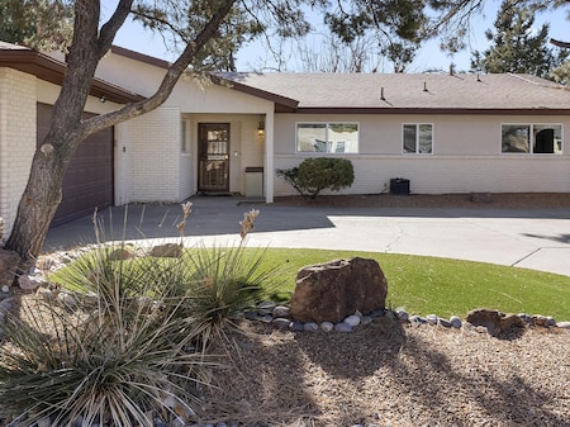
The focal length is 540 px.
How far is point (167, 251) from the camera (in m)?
5.211
